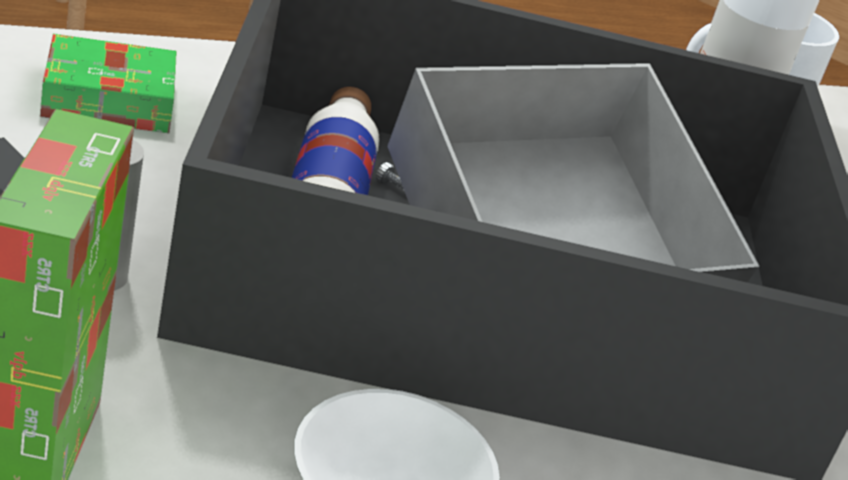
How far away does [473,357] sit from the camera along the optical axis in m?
0.81

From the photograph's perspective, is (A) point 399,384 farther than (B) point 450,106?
No

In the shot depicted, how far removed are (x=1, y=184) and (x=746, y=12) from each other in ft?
1.81

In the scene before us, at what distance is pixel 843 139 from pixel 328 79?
0.48 m

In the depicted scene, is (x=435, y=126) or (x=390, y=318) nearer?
(x=390, y=318)

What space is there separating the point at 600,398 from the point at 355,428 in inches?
5.80

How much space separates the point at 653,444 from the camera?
837mm

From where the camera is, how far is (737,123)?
1.04 metres

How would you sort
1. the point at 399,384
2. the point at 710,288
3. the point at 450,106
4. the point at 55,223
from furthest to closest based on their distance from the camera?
the point at 450,106
the point at 399,384
the point at 710,288
the point at 55,223

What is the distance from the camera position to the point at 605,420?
830 millimetres

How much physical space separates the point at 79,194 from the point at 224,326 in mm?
212

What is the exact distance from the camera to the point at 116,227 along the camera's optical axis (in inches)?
27.00

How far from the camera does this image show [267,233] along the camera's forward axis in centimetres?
77.6

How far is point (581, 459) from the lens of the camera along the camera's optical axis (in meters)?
0.82

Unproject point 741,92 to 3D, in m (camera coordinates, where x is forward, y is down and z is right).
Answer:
(1.026, -0.106, 0.229)

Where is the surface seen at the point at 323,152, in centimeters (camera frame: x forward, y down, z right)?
(92.8, -5.7, -6.6)

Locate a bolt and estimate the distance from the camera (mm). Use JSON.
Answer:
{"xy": [388, 175], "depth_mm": 1002}

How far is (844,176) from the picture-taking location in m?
0.91
